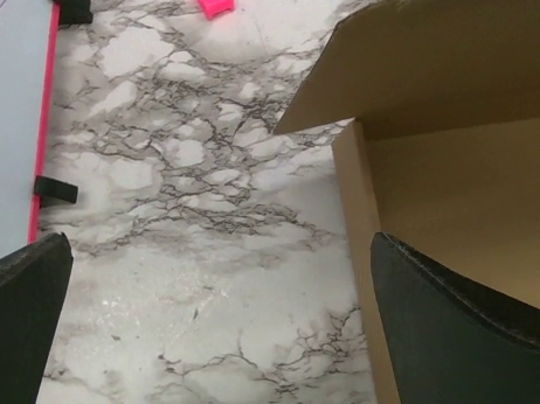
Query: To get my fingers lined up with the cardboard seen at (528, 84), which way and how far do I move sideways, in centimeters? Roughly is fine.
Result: 16 centimetres to the right
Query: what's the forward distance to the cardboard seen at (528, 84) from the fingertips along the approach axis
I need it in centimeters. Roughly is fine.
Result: 13 centimetres
